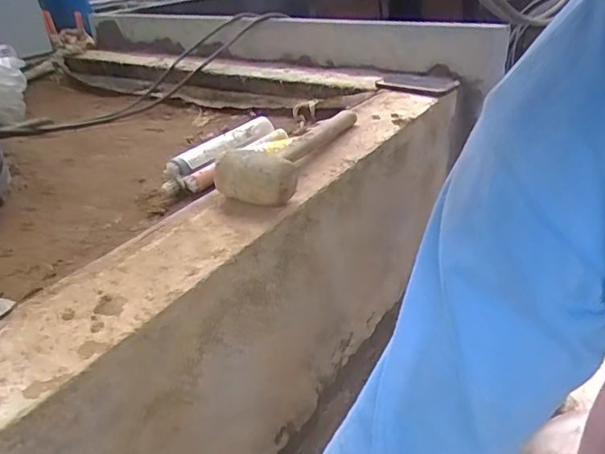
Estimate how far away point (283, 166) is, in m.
0.703
